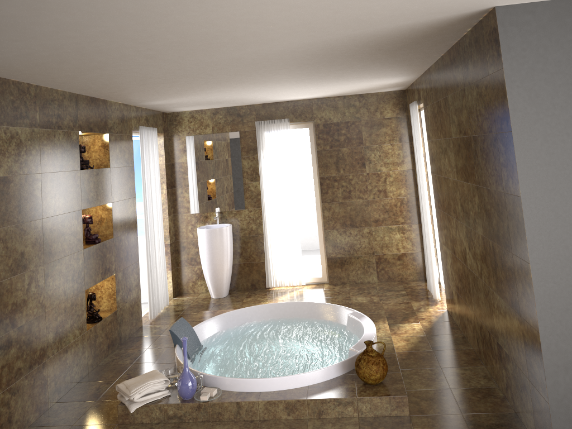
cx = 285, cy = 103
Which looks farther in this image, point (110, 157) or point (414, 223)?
point (414, 223)

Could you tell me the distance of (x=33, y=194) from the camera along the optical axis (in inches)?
147

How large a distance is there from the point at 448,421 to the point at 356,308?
6.49 ft

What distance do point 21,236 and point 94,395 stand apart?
56.5 inches

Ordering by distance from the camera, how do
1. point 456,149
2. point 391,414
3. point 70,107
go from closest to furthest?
point 391,414, point 456,149, point 70,107

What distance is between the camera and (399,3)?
8.31ft

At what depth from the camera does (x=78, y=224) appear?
14.2ft

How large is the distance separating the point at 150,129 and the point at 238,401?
356 centimetres

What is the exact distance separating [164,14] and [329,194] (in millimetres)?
4606

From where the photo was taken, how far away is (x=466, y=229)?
12.9 feet

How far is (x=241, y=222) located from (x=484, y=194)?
397 cm

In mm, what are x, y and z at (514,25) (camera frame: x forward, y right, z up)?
(2723, 1290, 440)

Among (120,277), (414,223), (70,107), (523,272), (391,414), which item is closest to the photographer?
(523,272)

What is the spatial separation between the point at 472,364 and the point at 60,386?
129 inches

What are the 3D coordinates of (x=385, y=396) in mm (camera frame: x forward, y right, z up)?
(3192, 656, -1940)

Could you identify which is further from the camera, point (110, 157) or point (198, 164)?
point (198, 164)

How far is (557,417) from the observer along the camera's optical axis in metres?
2.51

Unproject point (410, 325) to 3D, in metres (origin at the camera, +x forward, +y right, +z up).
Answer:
(4.72, 1.22, -2.18)

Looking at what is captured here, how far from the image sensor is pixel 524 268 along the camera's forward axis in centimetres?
268

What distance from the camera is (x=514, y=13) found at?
107 inches

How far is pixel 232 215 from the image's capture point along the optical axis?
663 cm

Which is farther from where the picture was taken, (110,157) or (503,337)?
(110,157)

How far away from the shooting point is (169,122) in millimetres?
6853
